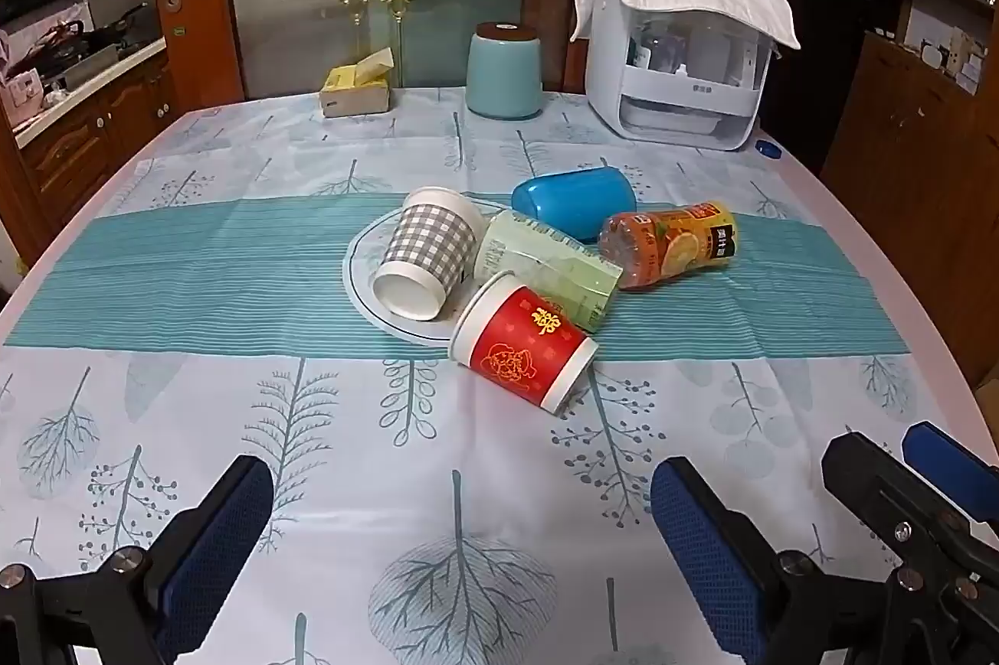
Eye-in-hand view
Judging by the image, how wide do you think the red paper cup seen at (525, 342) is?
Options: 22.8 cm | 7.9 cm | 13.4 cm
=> 7.9 cm
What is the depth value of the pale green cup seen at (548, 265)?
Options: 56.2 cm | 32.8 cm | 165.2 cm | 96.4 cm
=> 32.8 cm
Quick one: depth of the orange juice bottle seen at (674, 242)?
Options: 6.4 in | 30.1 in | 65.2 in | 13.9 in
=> 13.9 in
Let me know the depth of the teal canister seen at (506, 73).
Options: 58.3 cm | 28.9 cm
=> 58.3 cm
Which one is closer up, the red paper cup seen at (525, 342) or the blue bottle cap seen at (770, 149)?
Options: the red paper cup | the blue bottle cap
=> the red paper cup
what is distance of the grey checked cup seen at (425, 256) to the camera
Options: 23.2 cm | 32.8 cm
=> 32.8 cm
